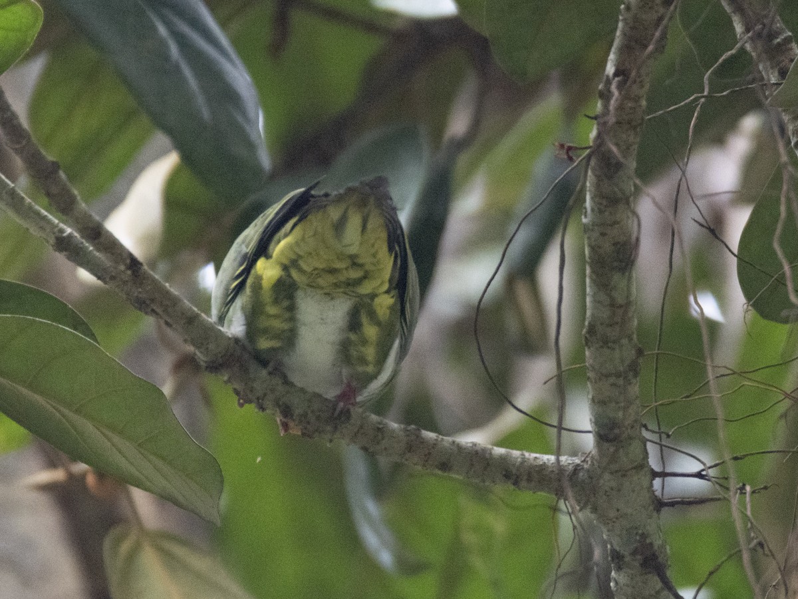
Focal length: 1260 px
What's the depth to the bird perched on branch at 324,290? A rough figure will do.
27 inches.
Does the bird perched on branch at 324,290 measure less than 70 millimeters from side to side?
Nope.
